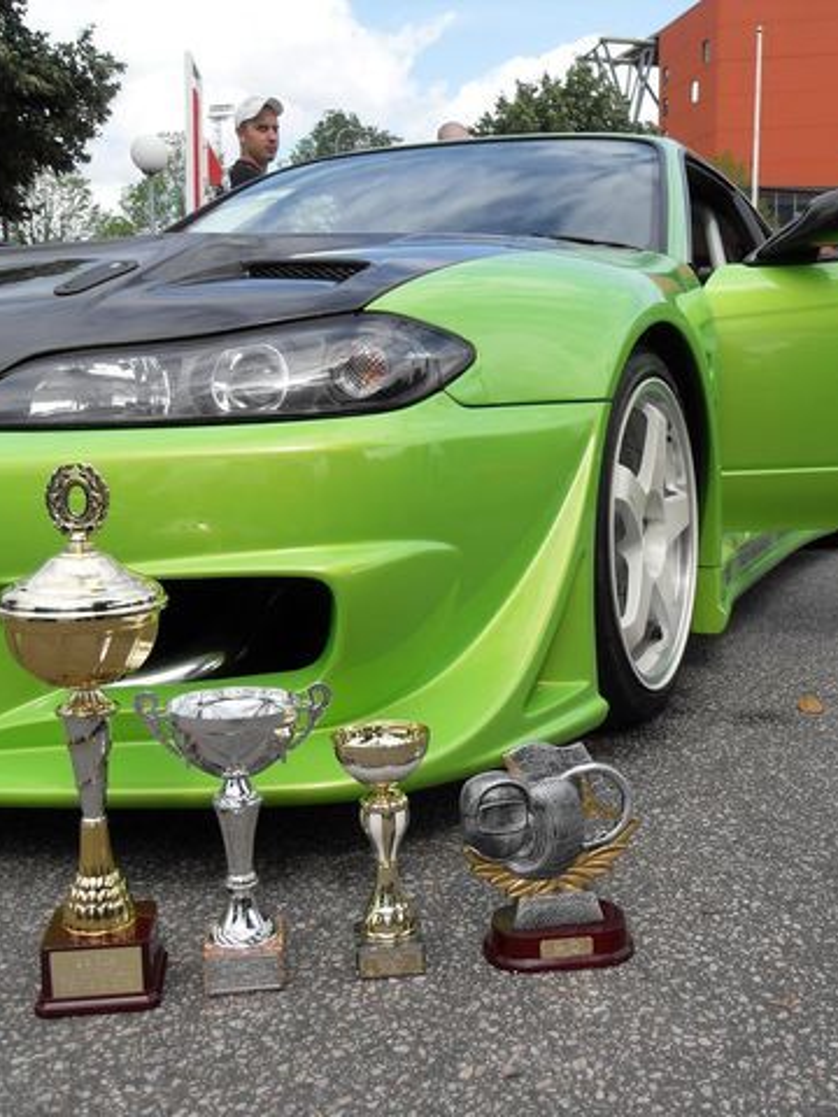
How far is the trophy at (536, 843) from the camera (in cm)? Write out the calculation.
Edge pixels: (542, 742), (542, 972)
Physical span ≈ 21.2 cm
Span in pixels = 972 − 742 = 230 px
Focal length ≈ 1210 px
Depth = focal length × physical span / span in pixels = 1210 × 21.2 / 230 = 111.5 cm
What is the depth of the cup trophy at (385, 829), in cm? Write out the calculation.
Edge pixels: (380, 721), (380, 979)
Physical span ≈ 23.0 cm
Span in pixels = 979 − 721 = 258 px
Depth = focal length × physical span / span in pixels = 1210 × 23.0 / 258 = 107.9 cm
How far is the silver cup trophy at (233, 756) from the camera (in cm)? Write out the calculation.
Edge pixels: (231, 685), (260, 991)
Physical span ≈ 26.7 cm
Span in pixels = √((260 − 231)² + (991 − 685)²) = 307 px
Depth = focal length × physical span / span in pixels = 1210 × 26.7 / 307 = 105.2 cm
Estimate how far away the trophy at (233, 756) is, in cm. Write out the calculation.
Edge pixels: (231, 685), (260, 991)
Physical span ≈ 26.7 cm
Span in pixels = √((260 − 231)² + (991 − 685)²) = 307 px
Depth = focal length × physical span / span in pixels = 1210 × 26.7 / 307 = 105.2 cm
